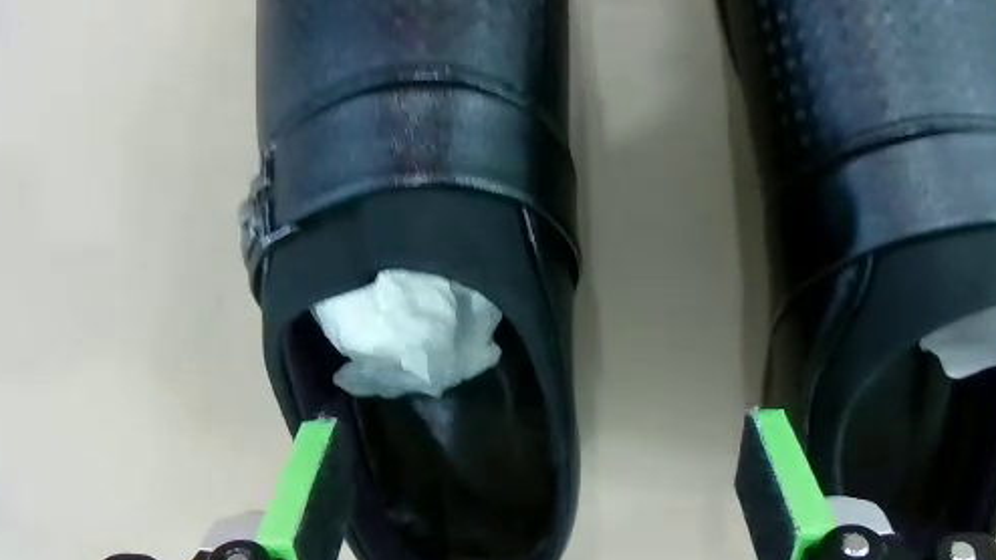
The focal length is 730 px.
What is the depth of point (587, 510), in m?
0.260
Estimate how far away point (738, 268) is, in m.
0.231
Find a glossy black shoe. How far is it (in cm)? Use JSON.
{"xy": [416, 67], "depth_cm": 14.2}
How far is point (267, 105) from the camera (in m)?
0.162
